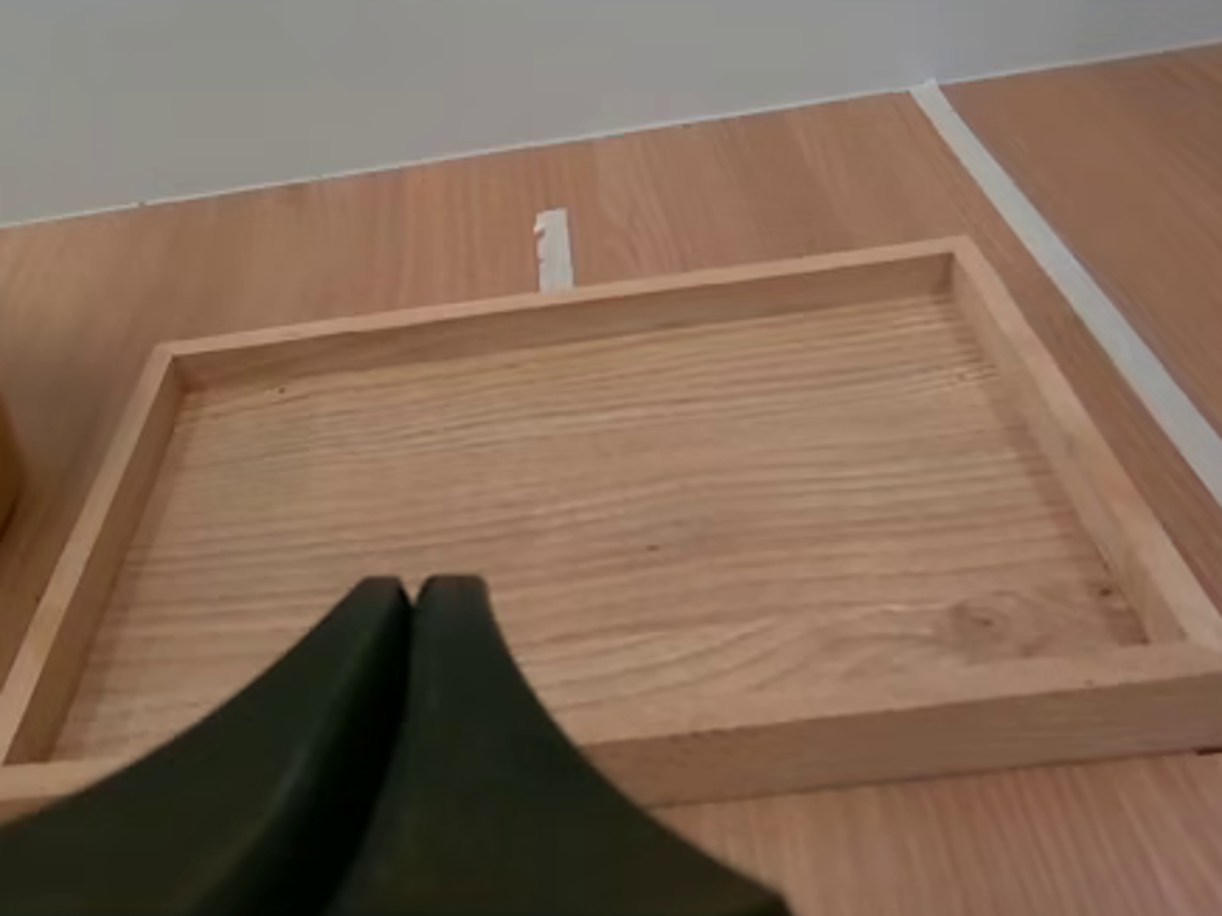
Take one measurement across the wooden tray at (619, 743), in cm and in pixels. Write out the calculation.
Real span ≈ 26.1 cm
Edges: (38, 607), (1132, 488)
Span in the image = √((1132 - 38)² + (607 - 488)²) = 1100 px
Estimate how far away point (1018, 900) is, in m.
0.20
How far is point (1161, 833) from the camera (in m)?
0.20
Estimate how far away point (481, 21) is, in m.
0.45
